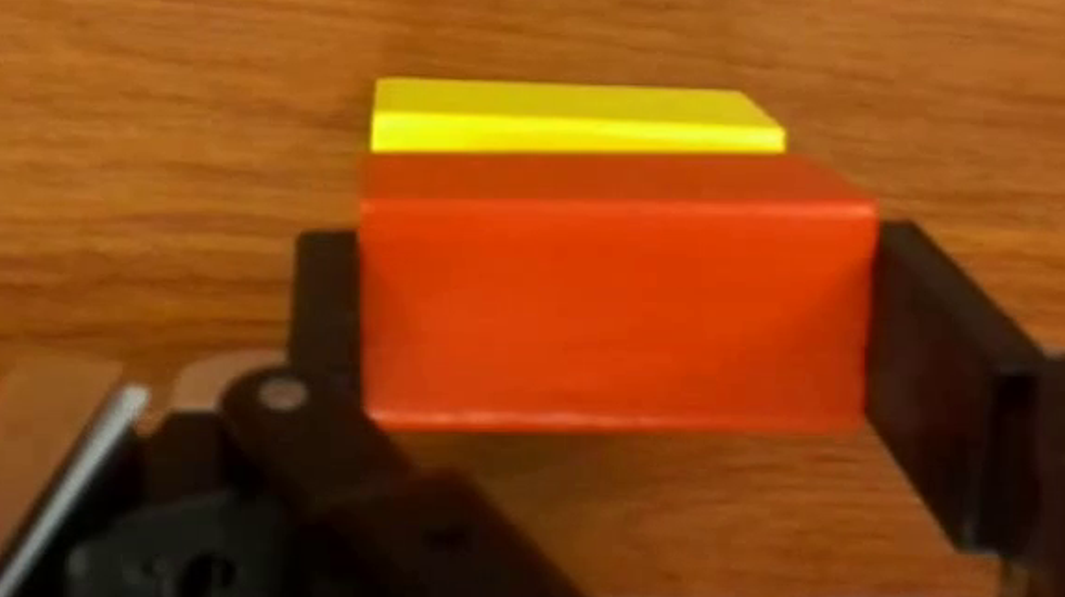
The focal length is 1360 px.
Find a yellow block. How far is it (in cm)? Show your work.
Position in the image: (576, 119)
Edges: (372, 115), (772, 118)
Apparent span = √((772 - 372)² + (118 - 115)²) = 400 px
Real span ≈ 5.9 cm
Depth = focal length · real span / apparent span = 1360 · 5.9 / 400 = 20.1 cm
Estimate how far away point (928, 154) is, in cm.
23.0
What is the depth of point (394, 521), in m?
0.099
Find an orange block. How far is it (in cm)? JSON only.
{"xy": [618, 293], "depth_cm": 16.0}
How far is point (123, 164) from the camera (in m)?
0.234
